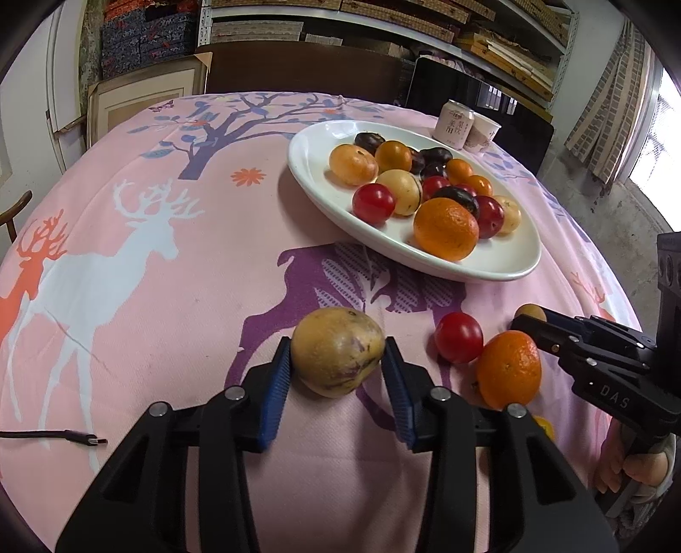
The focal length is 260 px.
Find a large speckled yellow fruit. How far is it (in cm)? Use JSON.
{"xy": [338, 353], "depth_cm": 9.5}
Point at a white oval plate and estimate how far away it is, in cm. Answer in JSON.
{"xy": [507, 266], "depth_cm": 19.0}
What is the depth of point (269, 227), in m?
0.182
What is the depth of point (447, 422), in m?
0.062
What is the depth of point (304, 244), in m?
0.178
